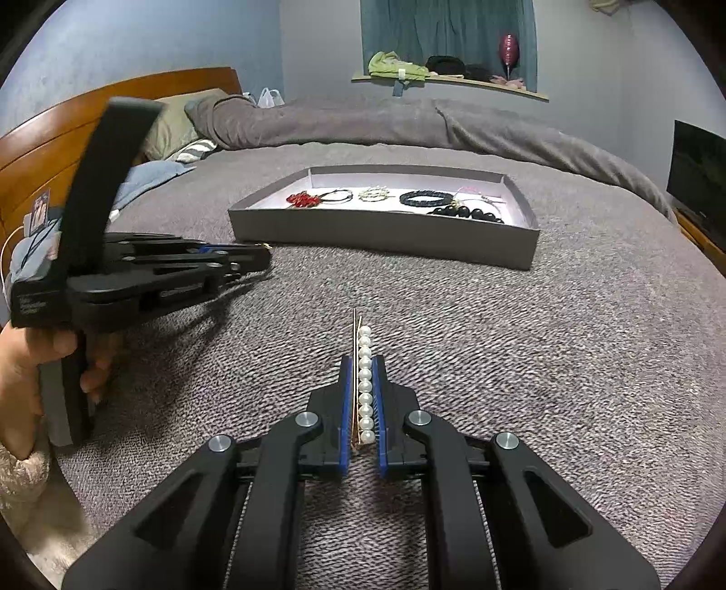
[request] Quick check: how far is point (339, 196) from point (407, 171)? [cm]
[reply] It comes to 10.1 cm.
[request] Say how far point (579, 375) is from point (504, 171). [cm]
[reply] Around 50.4 cm.
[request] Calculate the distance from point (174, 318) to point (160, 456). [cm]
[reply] Close to 10.3 cm.
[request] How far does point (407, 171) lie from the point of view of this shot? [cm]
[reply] It's 35.5 cm away.
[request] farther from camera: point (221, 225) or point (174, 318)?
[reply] Probably point (221, 225).
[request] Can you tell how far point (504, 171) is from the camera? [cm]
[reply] The camera is 47.6 cm from point (504, 171).
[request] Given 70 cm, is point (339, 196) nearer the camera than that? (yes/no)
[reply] Yes.
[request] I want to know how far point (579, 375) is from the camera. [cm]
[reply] The depth is 11.4 cm.
